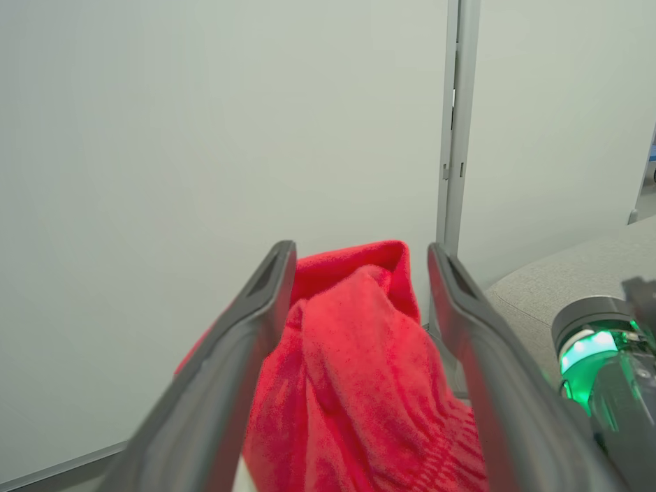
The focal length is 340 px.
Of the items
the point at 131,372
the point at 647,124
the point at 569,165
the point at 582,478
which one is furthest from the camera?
the point at 647,124

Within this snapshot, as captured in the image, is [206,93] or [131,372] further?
[131,372]

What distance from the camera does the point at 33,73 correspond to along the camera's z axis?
0.404m

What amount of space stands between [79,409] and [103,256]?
0.870 ft

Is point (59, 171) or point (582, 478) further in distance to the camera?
point (59, 171)

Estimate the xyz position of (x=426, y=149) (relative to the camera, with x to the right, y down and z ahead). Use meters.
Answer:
(0.209, -0.203, 0.702)

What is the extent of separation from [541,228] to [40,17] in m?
1.149

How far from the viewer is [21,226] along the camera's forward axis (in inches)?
17.90

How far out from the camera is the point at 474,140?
2.445 ft

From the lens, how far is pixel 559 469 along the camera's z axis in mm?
51

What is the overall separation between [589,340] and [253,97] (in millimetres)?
521

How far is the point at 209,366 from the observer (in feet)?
0.232

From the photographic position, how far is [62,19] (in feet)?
1.299

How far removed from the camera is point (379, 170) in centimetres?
66.9

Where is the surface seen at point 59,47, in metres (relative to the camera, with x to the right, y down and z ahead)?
(-0.322, -0.237, 0.405)

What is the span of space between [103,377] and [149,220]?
270 mm

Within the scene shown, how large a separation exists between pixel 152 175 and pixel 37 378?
13.79 inches

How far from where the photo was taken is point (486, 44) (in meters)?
0.674

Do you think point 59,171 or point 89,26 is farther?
point 59,171

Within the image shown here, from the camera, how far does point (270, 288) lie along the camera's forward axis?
91 millimetres

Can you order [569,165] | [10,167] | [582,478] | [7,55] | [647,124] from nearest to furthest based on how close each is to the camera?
[582,478] < [7,55] < [10,167] < [569,165] < [647,124]

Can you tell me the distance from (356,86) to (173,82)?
0.967ft

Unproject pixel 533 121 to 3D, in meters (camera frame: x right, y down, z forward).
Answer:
(0.516, -0.312, 0.806)
